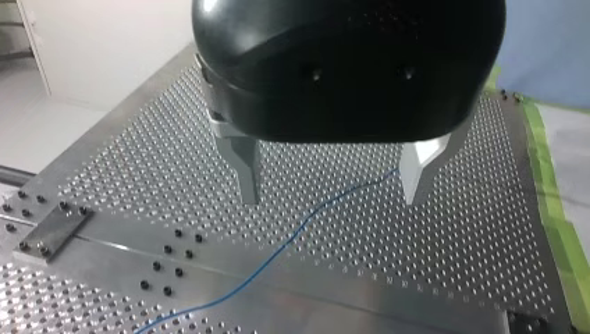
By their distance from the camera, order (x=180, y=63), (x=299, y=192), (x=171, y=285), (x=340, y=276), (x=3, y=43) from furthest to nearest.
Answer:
1. (x=3, y=43)
2. (x=180, y=63)
3. (x=299, y=192)
4. (x=340, y=276)
5. (x=171, y=285)

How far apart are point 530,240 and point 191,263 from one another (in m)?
0.504

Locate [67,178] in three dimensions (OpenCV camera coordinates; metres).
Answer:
(-0.357, -0.002, 0.653)

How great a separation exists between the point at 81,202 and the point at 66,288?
0.152 meters

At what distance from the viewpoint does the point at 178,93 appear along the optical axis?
879 millimetres

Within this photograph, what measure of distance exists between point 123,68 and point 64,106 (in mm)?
410

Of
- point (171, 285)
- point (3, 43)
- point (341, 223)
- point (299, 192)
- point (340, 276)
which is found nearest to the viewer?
point (171, 285)

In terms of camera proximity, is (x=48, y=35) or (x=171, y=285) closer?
(x=171, y=285)

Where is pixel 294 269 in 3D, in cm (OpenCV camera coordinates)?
(-0.7, 11.9, 56.3)

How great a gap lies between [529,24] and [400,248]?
1.015 meters

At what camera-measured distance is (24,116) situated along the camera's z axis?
6.320ft

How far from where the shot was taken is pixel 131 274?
1.744ft

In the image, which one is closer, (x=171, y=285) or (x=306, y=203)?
(x=171, y=285)

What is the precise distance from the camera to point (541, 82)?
1173 millimetres

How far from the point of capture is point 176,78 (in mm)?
930

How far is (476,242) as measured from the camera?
24.91 inches

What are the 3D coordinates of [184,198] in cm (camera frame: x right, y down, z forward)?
(-17.6, 2.8, 64.6)

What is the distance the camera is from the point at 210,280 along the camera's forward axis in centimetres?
53.7

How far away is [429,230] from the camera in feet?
2.114

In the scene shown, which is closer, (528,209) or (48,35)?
(528,209)

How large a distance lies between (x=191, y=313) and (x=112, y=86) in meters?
1.691

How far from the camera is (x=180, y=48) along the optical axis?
1.705m

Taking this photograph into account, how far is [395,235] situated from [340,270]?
0.371ft
